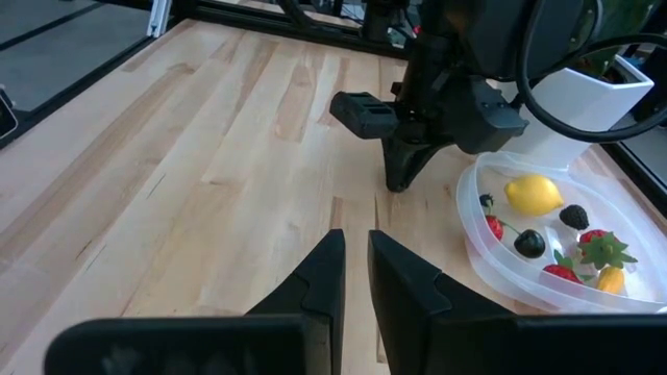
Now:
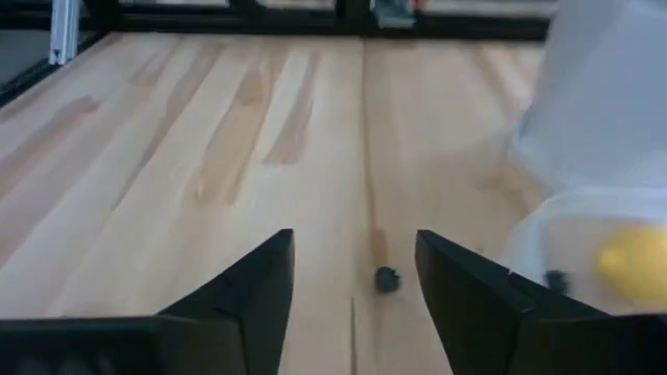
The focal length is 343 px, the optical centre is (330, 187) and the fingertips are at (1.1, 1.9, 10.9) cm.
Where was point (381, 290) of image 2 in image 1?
[389, 188]
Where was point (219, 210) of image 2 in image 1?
[291, 146]
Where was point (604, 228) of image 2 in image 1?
[513, 175]
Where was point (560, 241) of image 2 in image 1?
[487, 178]
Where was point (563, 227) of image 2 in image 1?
[489, 171]
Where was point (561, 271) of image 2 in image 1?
[488, 195]
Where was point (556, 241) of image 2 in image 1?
[487, 181]
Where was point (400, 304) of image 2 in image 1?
[402, 203]
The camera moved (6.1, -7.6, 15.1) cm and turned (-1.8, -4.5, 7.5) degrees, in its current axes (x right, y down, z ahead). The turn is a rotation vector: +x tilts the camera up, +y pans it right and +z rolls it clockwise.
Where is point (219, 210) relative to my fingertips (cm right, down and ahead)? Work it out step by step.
Same point in image 1: (291, 146)
Lens distortion: small
With the camera's turn undone = (291, 146) rotated by (1.8, 4.5, -7.5) degrees = (312, 139)
Disparity in x = 312 − 219 = 93 px
Pixels from centre = 312 − 330 = -18 px
Depth = (focal length × move right − pixels from centre × move ahead) ÷ disparity = (343 × 6.1 − (-18) × 15.1) ÷ 93 = (2092.3 − (-271.8)) ÷ 93 = 2364.1 ÷ 93 = 25.4 cm
Right of the camera = (x − centre x) × depth ÷ focal length = (219 − 330) × 25.4 ÷ 343 = -8.2 cm
Down from the camera = (y − centre y) × depth ÷ focal length = (210 − 187) × 25.4 ÷ 343 = 1.7 cm
Offset = (right, down, depth) − fingertips = (-8.2, 1.7, 25.4) − (1.1, 1.9, 10.9) = (-9.3, -0.2, 14.5) cm
Would closing now pinch that exact spot? no
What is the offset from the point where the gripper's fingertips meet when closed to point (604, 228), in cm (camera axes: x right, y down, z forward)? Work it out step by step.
Same point in image 1: (513, 175)
Lens distortion: small
With the camera's turn undone = (513, 175) rotated by (1.8, 4.5, -7.5) degrees = (546, 137)
Disparity in y = 137 − 228 = -91 px
Pixels from centre = 137 − 187 = -50 px
Depth = (focal length × move down − pixels from centre × move ahead) ÷ disparity = (343 × (-7.6) − (-50) × 15.1) ÷ (-91) = (-2606.8 − (-755)) ÷ (-91) = -1851.8 ÷ (-91) = 20.3 cm
Right of the camera ≈ 16.5 cm
Down from the camera ≈ 2.5 cm
Offset = (right, down, depth) − fingertips = (16.5, 2.5, 20.3) − (1.1, 1.9, 10.9) = (15.4, 0.6, 9.4) cm
Would closing now pinch that exact spot? no
